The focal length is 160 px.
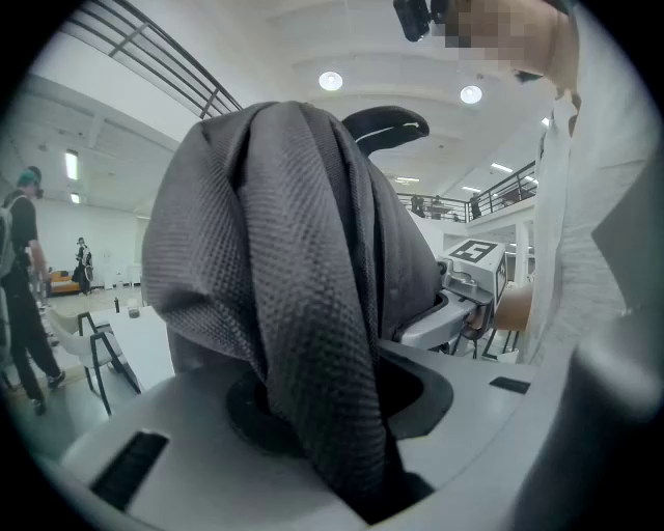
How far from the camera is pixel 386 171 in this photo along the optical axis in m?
6.70
